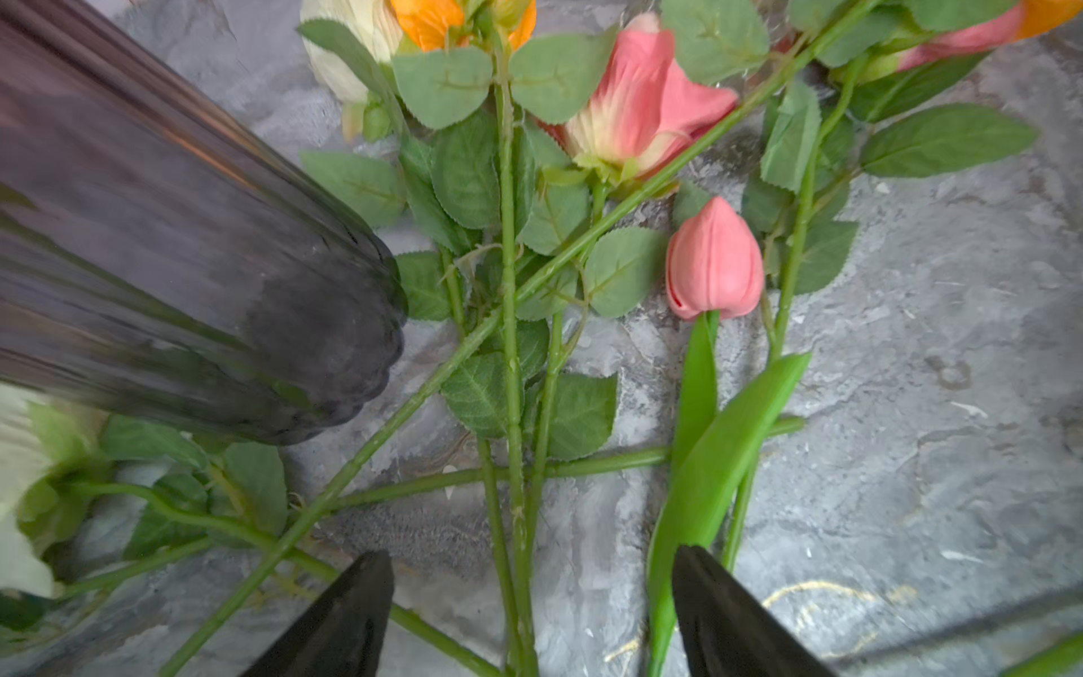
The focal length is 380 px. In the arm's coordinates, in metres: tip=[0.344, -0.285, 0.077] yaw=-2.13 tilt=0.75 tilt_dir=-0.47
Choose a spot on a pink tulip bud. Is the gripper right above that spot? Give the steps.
Pink tulip bud: pixel (714, 261)
Where the gripper would land: (545, 521)
Offset right in the image ≈ 0.066 m
Offset up in the image ≈ 0.089 m
Image right, in the arm's axes = (cos(yaw), sin(yaw)) = (cos(-2.13), sin(-2.13)) = (-0.531, -0.848)
Image up, in the arm's axes = (-sin(yaw), cos(yaw)) = (0.848, -0.531)
Move = offset right × image right + offset up × image up = 0.066 × (-0.531, -0.848) + 0.089 × (0.848, -0.531) = (0.040, -0.103) m
Target = tip + move = (0.344, -0.285) + (0.040, -0.103) = (0.384, -0.388) m
Length of the move = √(0.040² + (-0.103)²) = 0.110 m
Lined up (within 0.02 m)? 0.110 ≥ 0.02, so no
